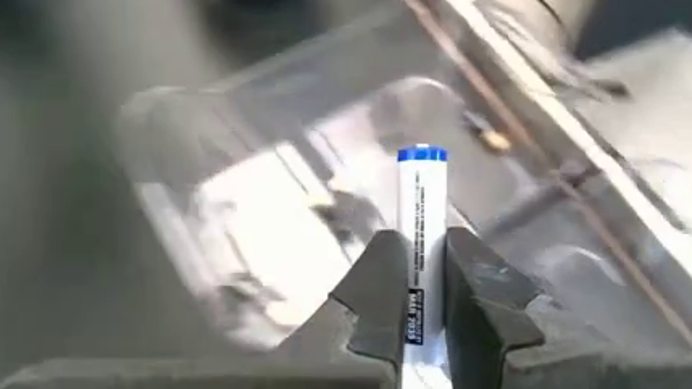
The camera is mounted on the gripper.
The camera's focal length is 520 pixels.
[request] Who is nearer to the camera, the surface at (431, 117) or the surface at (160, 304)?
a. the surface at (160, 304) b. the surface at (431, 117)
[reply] a
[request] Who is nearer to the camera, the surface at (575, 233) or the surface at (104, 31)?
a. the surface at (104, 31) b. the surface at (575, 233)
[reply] b
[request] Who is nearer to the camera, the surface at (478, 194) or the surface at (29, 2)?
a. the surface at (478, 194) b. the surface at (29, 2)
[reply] a
